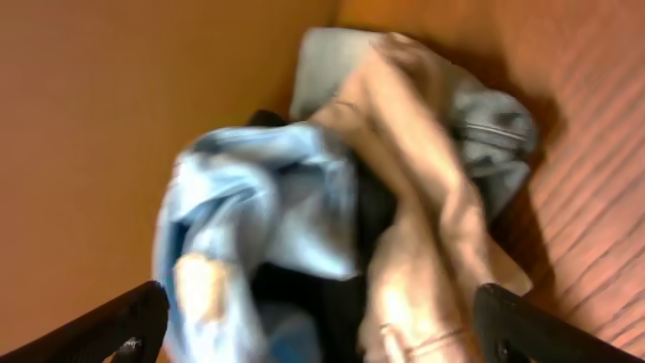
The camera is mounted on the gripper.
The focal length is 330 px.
- The black garment near column 333, row 298 sideways from the fingers: how far, in centimetres?
= right 0.7
- Suppose you drive the end effector forward by 20 cm. Would you still come up short of the black garment near column 333, row 298? Reply YES or NO.
= NO
